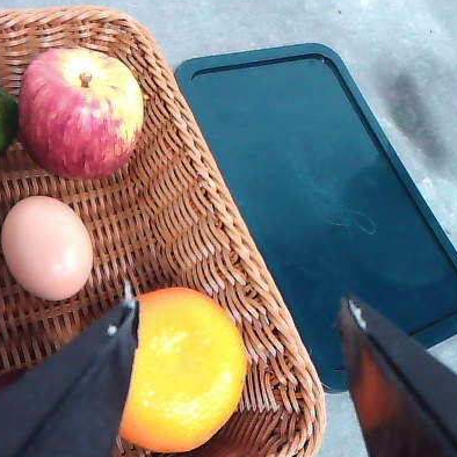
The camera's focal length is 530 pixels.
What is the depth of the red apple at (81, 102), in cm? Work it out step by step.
Physical span ≈ 7.6 cm
Opposite edges: (81, 49), (81, 178)
Apparent span = 178 - 49 = 129 px
Depth = focal length × physical span / apparent span = 530 × 7.6 / 129 = 31.2 cm
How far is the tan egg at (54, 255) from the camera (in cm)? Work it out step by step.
Physical span ≈ 5.6 cm
Opposite edges: (10, 211), (84, 285)
Apparent span = √((84 - 10)² + (285 - 211)²) = 105 px
Depth = focal length × physical span / apparent span = 530 × 5.6 / 105 = 28.3 cm
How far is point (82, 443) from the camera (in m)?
0.091
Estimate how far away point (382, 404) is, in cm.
9.8
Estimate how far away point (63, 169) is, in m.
0.312
